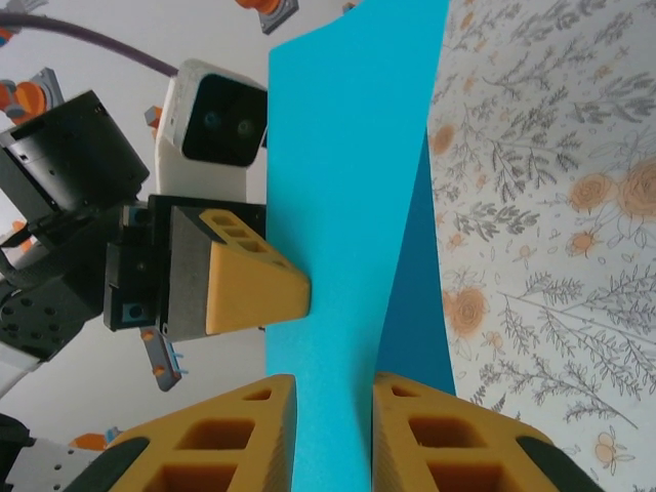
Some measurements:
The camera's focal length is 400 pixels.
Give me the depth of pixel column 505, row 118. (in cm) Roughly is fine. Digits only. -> 39
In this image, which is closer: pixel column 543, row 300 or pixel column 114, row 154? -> pixel column 114, row 154
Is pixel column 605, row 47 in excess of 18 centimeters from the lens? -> Yes
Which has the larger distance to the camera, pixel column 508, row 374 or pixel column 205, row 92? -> pixel column 508, row 374
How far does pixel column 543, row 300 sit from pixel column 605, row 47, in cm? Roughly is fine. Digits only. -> 20
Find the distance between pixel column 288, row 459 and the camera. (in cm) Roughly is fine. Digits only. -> 8
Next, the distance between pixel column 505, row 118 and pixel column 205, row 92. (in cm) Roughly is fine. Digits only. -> 32
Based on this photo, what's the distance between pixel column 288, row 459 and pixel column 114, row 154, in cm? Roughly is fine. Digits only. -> 21
